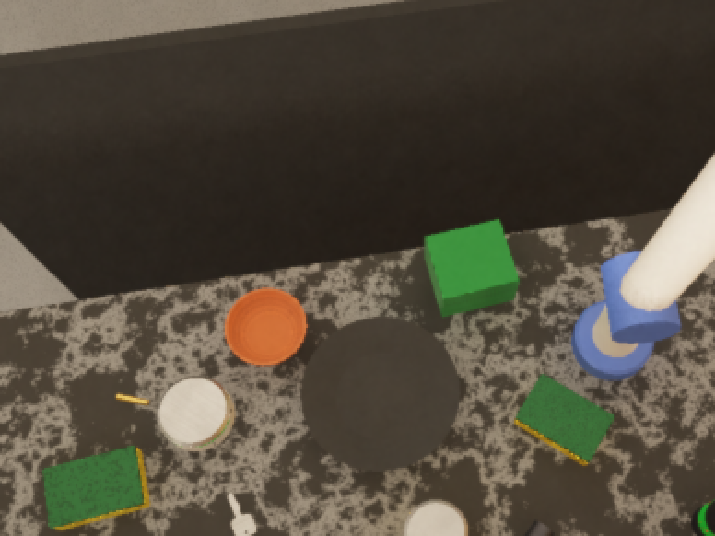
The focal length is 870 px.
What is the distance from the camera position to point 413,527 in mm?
869

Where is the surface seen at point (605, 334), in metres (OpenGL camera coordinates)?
(0.284, -0.076, -0.974)

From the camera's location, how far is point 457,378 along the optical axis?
1029 mm

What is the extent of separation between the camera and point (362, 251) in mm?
1702

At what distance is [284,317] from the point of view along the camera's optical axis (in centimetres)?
109.3

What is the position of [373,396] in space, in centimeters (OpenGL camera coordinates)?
(2.0, -15.6, -104.6)

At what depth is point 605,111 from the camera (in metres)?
1.351

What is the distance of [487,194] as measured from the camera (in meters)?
1.554

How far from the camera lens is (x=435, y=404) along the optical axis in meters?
1.031

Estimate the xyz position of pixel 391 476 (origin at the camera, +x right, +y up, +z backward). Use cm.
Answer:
(4.1, -24.5, -101.1)

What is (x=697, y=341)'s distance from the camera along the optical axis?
105.0 cm

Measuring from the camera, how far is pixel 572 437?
0.985 metres
